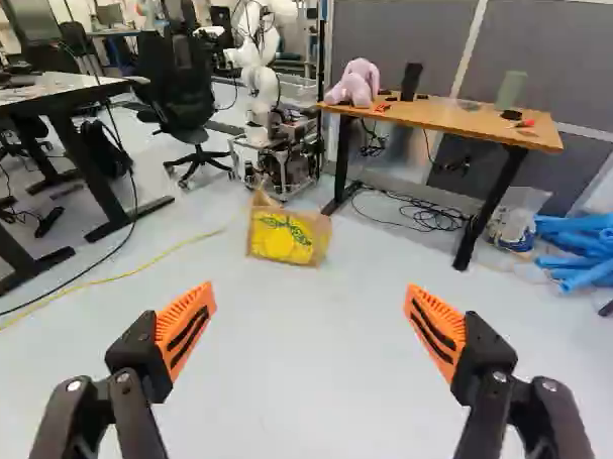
The range from the camera to the bag at (287,238) is 1.29 meters.
The photo places the floor at (306,391) at a depth of 0.85 meters.
The distance from the camera to the table at (447,115) is 1.12 meters.
